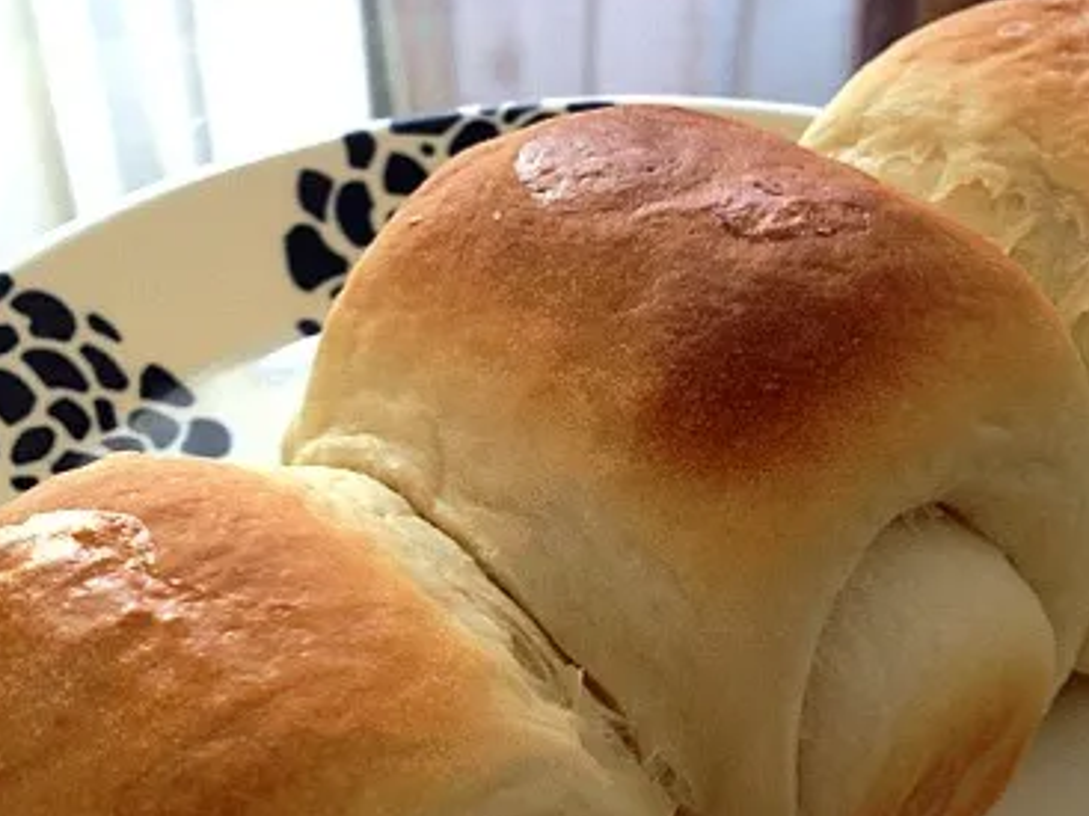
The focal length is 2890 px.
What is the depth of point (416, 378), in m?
0.306
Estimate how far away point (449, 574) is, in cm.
29.2
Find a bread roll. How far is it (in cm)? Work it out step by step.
Position in the image: (743, 482)
Opposite edges: (464, 155), (998, 790)
Size in pixels = √((998 - 464)² + (790 - 155)²) = 830 px
Physical size ≈ 8.5 cm
Depth = focal length × physical size / size in pixels = 2890 × 8.5 / 830 = 29.6 cm
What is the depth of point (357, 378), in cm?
31.3
